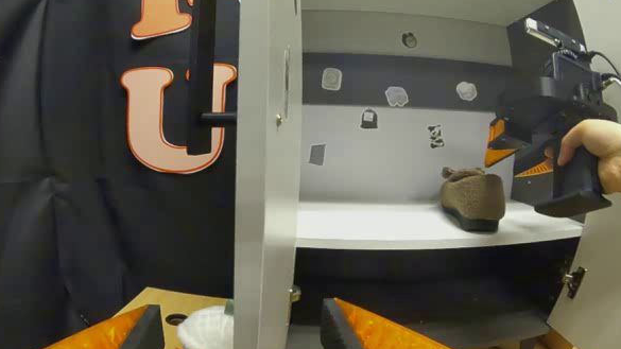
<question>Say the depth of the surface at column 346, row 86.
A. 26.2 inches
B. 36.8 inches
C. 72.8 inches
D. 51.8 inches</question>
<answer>A</answer>
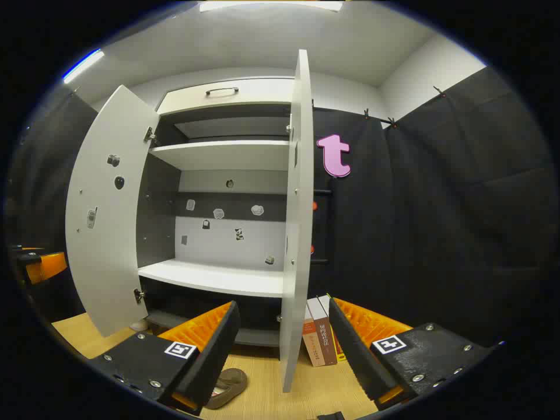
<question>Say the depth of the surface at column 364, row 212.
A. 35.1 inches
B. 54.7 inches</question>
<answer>A</answer>
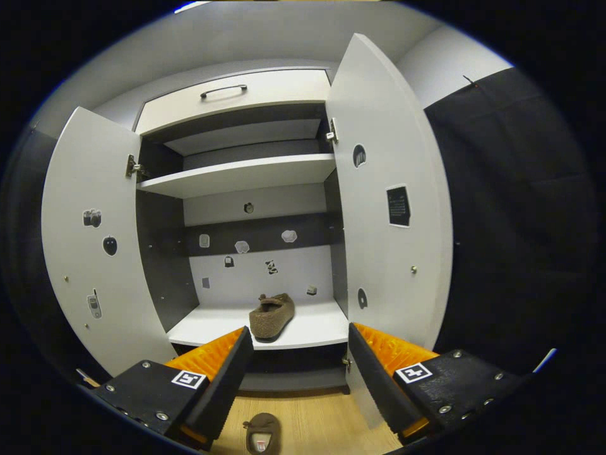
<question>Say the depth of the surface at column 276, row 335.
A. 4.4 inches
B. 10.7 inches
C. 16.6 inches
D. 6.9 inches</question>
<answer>C</answer>
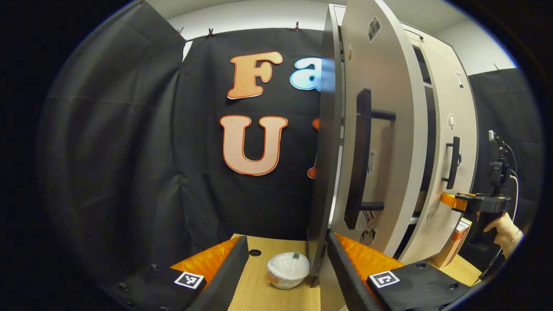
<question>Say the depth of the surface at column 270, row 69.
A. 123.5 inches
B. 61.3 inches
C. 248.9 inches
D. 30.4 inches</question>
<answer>D</answer>
